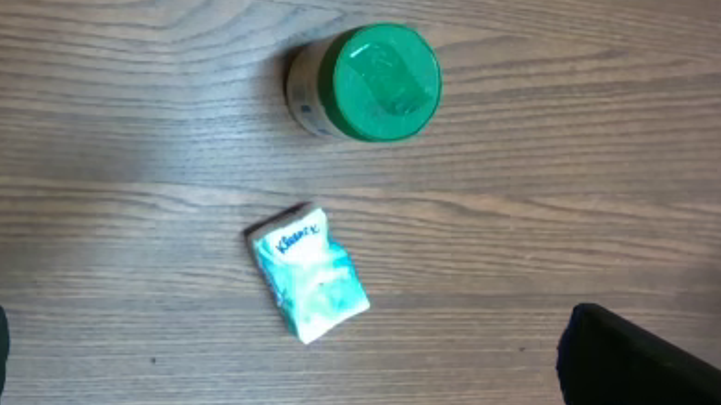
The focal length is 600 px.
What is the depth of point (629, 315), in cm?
47.7
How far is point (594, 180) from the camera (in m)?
0.47
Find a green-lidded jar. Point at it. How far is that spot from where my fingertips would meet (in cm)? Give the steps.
Where the fingertips would meet: pixel (269, 326), depth ≈ 9.5 cm
Green-lidded jar: pixel (366, 74), depth ≈ 32.1 cm
Ahead = object depth − fingertip depth = 32.1 − 9.5 = 22.6 cm
Right of the fingertips ≈ 5.0 cm
Down from the fingertips ≈ -5.5 cm
Distance = √(ahead² + right² + down²) = √(22.6² + 5.0² + (-5.5)²) = 23.8 cm
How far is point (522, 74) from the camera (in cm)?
45.0
